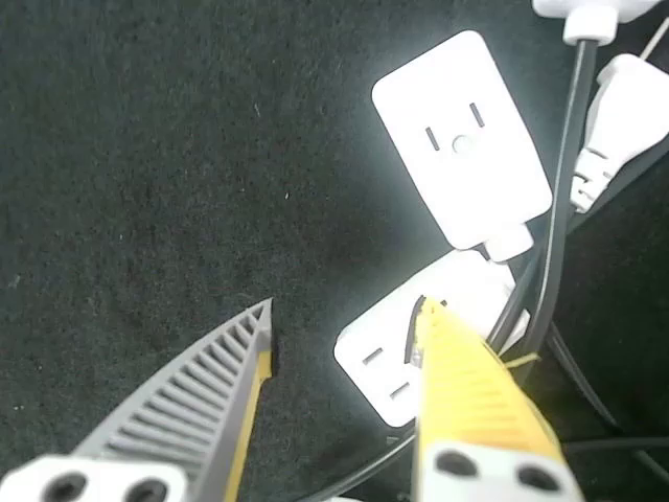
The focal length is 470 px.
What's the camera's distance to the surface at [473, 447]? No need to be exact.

77 millimeters or so.

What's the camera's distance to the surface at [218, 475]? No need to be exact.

81 millimeters or so.

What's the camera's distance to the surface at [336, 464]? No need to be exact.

147 millimeters or so.

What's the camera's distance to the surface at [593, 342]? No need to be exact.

132 millimeters or so.

